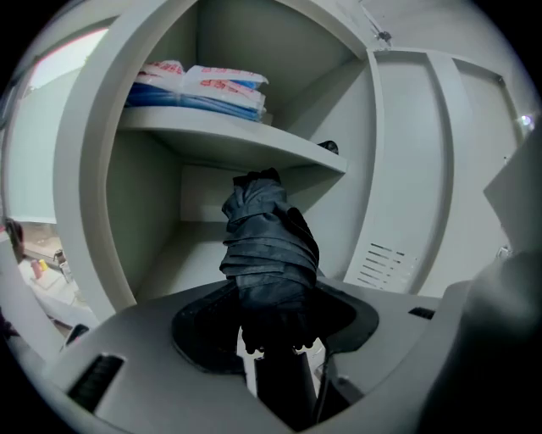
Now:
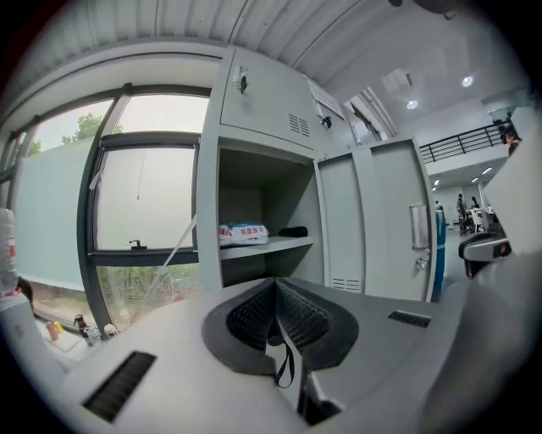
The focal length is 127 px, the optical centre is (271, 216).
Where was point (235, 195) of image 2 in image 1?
hidden
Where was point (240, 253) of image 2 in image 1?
[188, 119]
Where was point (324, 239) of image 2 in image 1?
[379, 160]
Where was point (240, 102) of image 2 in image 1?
out of view
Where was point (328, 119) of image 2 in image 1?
out of view
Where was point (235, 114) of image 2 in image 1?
out of view
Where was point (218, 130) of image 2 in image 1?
out of view
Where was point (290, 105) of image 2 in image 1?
out of view
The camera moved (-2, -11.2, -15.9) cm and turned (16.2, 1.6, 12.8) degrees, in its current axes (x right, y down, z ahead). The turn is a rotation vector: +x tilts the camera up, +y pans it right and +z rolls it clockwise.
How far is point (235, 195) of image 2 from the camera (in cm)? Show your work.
In image 1: hidden, so can't triangulate
Estimated depth ≈ 60.5 cm
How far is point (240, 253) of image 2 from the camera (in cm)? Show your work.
In image 1: (188, 119)
Lens distortion: too large to triangulate
Estimated depth ≈ 25.2 cm
